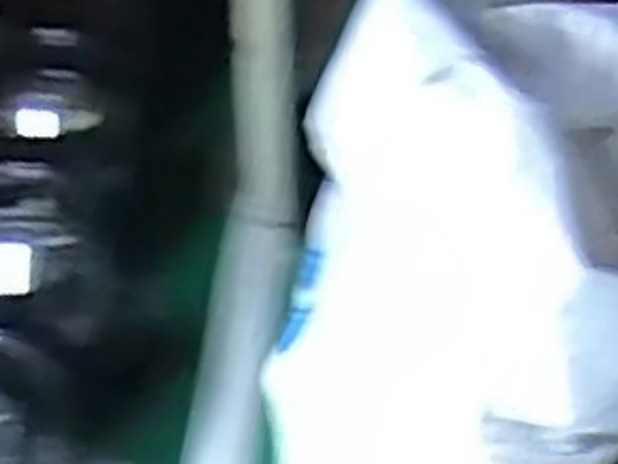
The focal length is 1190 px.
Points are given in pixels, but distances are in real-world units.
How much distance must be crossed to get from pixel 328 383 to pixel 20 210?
0.247m

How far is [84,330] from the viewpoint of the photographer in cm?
89.6

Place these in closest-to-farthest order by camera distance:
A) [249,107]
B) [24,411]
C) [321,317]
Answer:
[24,411] → [321,317] → [249,107]

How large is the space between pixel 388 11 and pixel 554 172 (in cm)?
15.2

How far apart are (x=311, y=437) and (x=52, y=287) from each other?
0.700 ft

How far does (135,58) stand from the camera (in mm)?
1071

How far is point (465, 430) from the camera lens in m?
0.793

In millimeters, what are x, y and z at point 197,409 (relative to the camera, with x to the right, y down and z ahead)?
(-88, 141, 952)

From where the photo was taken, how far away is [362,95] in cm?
76.9

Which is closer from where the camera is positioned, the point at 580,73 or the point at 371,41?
the point at 371,41

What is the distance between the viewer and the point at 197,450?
3.025 ft

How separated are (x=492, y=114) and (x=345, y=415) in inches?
8.92

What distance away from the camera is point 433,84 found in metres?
0.752

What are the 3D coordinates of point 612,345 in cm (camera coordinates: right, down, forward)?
(18.2, 6.8, 70.1)

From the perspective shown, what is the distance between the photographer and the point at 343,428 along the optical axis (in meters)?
0.810

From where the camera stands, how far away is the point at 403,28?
2.488 feet

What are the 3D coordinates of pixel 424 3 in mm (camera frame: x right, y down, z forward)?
(76, -151, 789)

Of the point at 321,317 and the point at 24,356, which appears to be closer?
the point at 24,356

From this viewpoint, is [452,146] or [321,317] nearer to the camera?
[452,146]

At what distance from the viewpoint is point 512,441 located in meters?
0.768

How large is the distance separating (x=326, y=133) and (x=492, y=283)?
15.1 centimetres

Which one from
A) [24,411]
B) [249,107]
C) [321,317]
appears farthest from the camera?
[249,107]

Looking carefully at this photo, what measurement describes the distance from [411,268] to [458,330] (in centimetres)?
5.3
